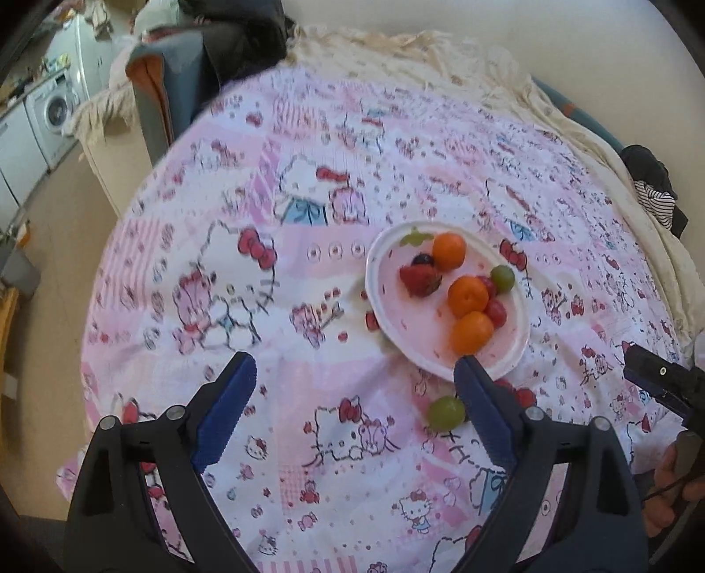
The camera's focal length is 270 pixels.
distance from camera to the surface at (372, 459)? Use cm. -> 17.9cm
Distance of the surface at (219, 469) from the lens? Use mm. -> 146mm
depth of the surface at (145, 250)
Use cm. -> 20.9cm
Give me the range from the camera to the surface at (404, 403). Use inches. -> 8.3in
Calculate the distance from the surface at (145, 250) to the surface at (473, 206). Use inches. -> 16.6in
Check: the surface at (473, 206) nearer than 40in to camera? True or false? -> true
